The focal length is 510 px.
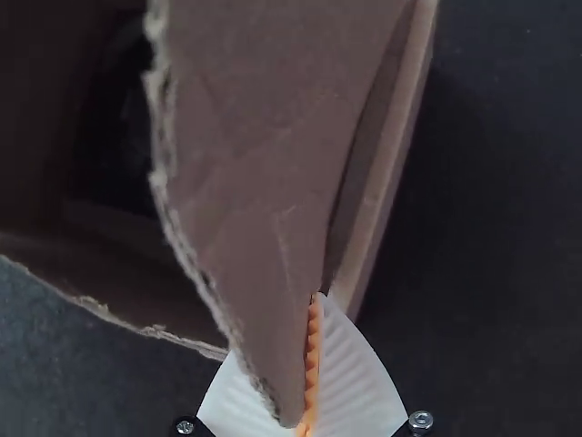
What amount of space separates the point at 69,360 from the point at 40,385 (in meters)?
0.036

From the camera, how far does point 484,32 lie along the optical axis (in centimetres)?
20.0

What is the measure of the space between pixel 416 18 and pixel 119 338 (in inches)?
7.98

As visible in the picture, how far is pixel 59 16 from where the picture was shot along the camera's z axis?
0.637ft

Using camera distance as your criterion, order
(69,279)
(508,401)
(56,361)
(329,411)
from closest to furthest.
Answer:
1. (329,411)
2. (69,279)
3. (508,401)
4. (56,361)

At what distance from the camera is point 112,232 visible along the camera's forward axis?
231 mm

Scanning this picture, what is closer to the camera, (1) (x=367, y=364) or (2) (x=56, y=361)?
(1) (x=367, y=364)

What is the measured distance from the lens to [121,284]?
0.173 meters

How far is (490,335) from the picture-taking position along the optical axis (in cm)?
19.8

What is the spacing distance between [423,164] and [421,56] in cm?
9.0

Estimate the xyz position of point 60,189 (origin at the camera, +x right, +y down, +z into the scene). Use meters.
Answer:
(-0.124, -0.021, 0.234)

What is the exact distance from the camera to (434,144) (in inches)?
8.07

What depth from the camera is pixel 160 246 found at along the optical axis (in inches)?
8.95

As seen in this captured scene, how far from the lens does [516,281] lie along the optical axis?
0.644 ft

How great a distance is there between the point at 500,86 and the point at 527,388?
0.446 ft

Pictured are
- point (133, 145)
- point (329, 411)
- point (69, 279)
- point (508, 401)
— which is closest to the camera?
point (329, 411)

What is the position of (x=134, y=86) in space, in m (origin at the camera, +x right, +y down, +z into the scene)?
(-0.078, -0.069, 0.220)

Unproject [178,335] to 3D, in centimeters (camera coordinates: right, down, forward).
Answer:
(-3.3, 3.0, 13.5)

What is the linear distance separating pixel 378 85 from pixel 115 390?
20.4cm

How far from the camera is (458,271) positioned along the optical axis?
0.202 m

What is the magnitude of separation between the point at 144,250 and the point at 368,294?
0.347ft

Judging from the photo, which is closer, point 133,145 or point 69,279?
point 69,279

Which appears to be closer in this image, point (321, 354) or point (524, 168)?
point (321, 354)
